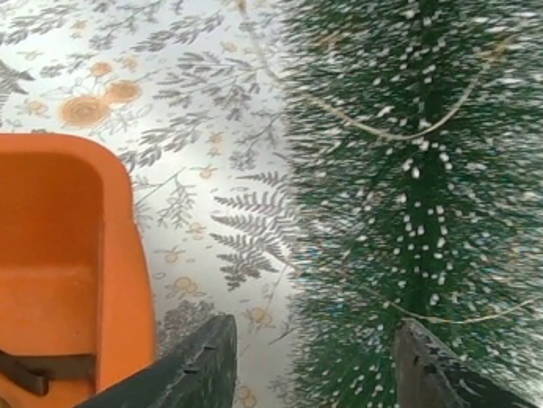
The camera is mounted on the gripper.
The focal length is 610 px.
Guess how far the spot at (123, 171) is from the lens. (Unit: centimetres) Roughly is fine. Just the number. 38
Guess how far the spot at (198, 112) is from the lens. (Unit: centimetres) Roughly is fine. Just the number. 57
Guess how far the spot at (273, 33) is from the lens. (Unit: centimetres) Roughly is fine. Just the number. 65
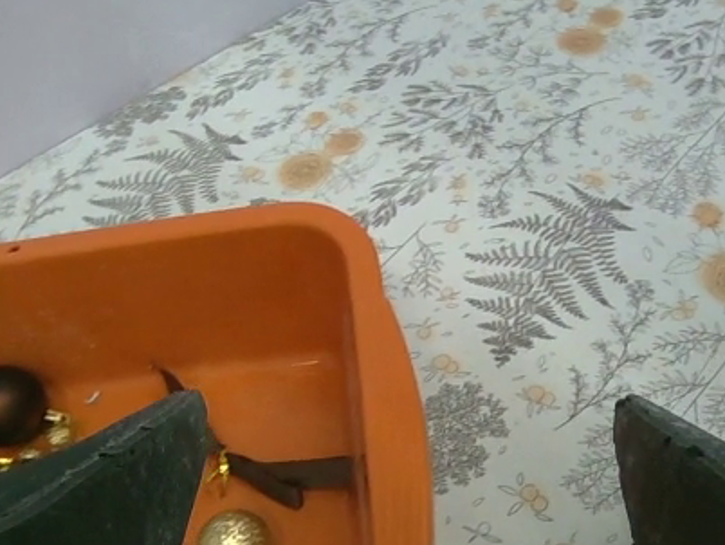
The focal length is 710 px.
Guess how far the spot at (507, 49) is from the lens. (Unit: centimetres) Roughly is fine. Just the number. 60
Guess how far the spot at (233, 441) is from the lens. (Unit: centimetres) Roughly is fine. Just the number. 41
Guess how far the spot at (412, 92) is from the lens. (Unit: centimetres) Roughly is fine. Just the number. 58
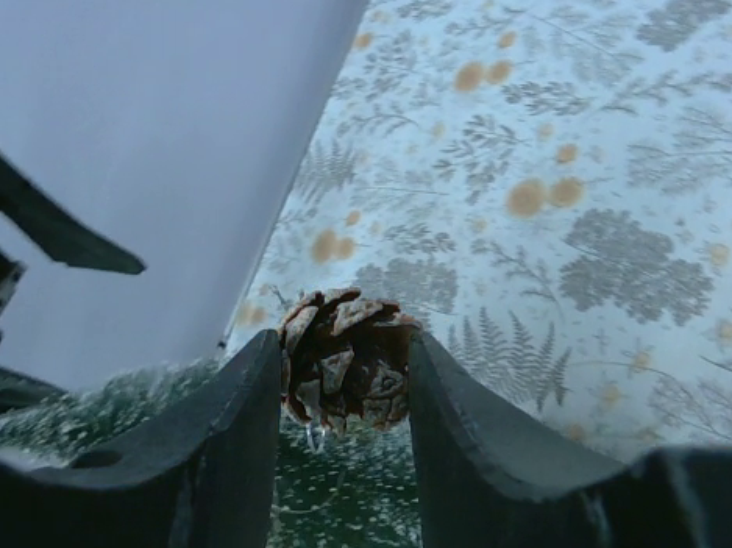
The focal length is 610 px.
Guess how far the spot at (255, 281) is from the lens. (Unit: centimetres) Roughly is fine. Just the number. 86
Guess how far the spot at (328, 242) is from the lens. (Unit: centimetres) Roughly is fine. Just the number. 77
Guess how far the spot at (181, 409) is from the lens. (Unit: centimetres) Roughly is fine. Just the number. 9
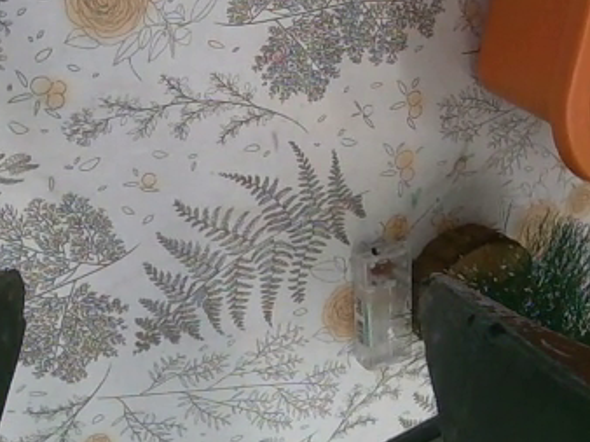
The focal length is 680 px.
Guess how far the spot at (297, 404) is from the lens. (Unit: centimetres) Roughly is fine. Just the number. 44
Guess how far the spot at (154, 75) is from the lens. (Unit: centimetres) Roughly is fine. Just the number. 33
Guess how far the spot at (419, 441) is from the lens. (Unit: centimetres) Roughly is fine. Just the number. 50
